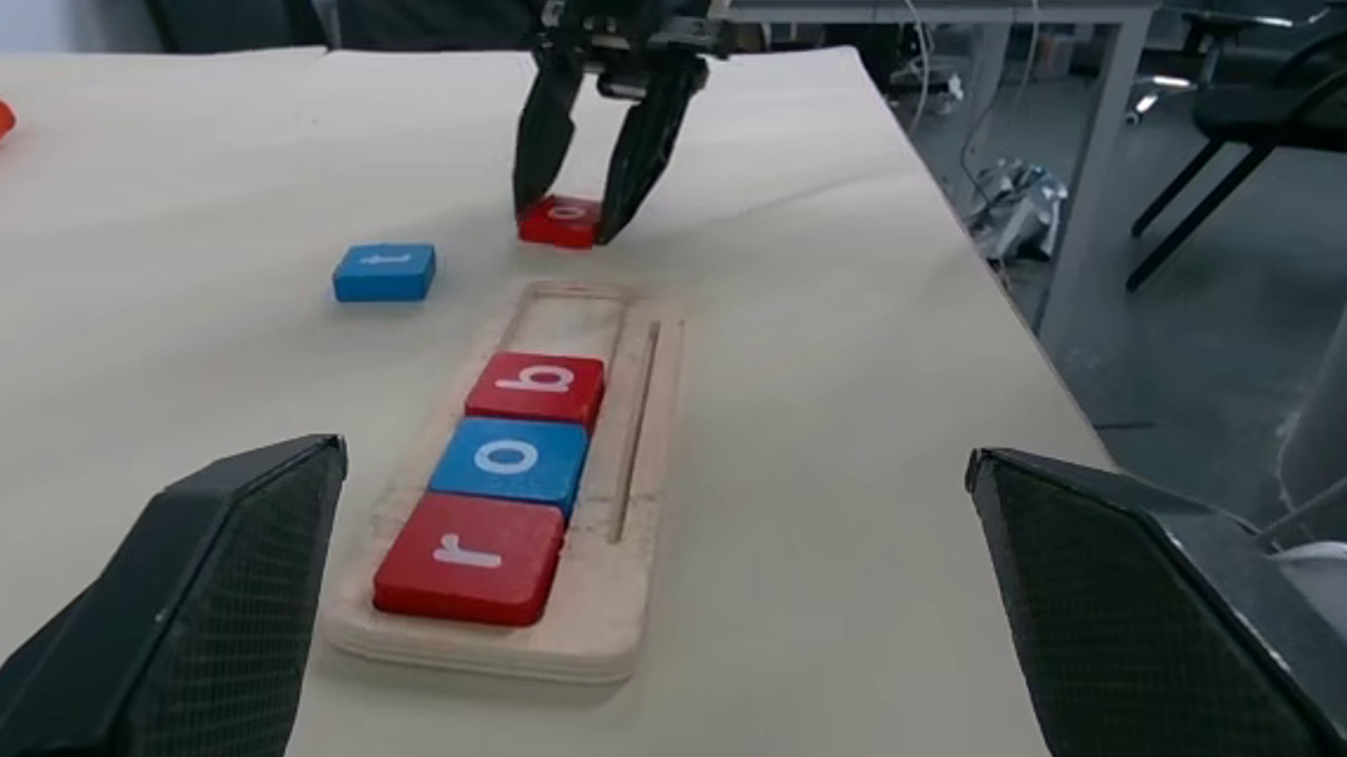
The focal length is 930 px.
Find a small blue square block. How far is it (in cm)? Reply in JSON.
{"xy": [510, 458], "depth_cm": 20.2}
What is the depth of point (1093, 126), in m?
1.502
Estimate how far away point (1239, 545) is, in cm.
7.0
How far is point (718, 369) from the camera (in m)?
0.261
